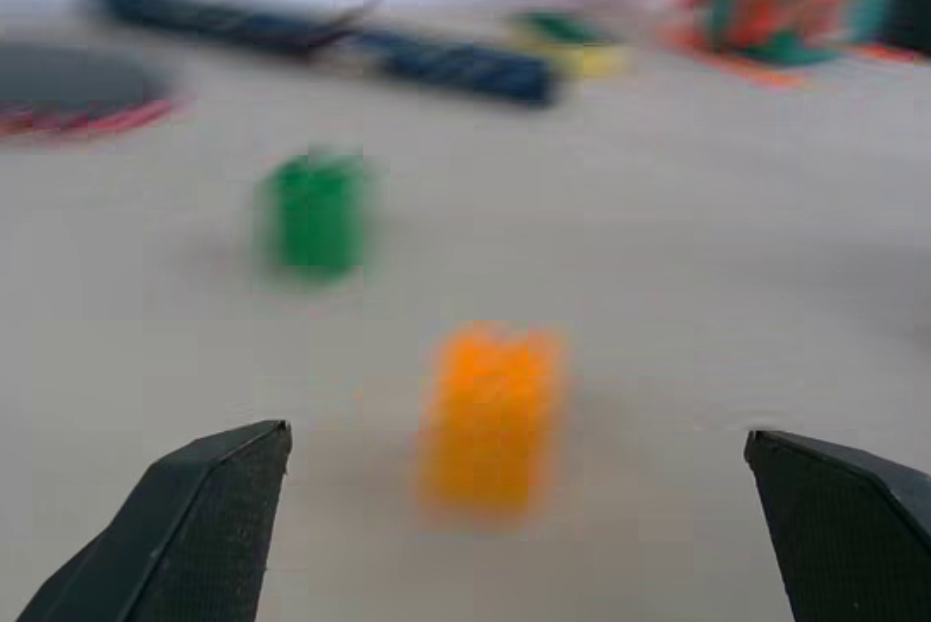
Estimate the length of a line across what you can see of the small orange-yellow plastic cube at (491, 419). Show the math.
Real span ≈ 4.6 cm
Opposite edges: (478, 511), (503, 338)
Apparent span = √((503 - 478)² + (511 - 338)²) = 175 px
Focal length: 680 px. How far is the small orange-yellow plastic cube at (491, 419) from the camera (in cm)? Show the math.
Depth = focal length × real span / apparent span = 680 × 4.6 / 175 = 17.9 cm
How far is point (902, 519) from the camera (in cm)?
6.9
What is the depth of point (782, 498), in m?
0.093
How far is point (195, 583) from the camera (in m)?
0.068
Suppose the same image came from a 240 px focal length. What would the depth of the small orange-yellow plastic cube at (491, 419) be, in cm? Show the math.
Depth = focal length × real span / apparent span = 240 × 4.6 / 175 = 6.3 cm
